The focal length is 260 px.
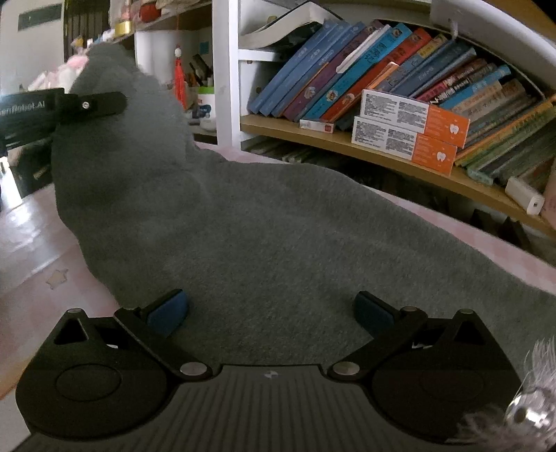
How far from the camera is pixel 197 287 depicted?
0.473 ft

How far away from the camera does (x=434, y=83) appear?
0.26m

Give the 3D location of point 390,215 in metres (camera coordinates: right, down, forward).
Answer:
(0.099, -0.014, 0.197)

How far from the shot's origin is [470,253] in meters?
0.17

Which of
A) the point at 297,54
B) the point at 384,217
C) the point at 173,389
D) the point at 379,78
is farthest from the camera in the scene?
the point at 297,54

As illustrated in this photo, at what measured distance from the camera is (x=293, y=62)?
1.223 feet

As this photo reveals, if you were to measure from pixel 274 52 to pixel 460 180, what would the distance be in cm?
38.7

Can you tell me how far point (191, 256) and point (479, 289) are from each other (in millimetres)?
212

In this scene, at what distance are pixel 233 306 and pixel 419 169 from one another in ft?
0.93

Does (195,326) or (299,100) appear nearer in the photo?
(195,326)

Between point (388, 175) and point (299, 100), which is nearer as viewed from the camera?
point (299, 100)

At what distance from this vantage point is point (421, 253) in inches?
7.01

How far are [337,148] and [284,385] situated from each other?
13.43 inches

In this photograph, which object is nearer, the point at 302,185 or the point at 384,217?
the point at 384,217

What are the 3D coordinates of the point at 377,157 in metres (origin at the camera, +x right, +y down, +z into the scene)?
(0.143, -0.098, 0.311)

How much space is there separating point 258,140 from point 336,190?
0.28 m

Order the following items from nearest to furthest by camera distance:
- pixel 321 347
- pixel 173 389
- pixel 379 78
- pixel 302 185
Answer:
pixel 173 389, pixel 321 347, pixel 302 185, pixel 379 78

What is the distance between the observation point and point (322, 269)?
0.17 meters

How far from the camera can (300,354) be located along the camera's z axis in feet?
0.38

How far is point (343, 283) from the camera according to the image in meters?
0.16

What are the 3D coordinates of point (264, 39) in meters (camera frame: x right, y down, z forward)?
(-0.007, -0.304, 0.328)

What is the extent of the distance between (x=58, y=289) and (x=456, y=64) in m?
0.51

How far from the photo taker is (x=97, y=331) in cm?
6.4
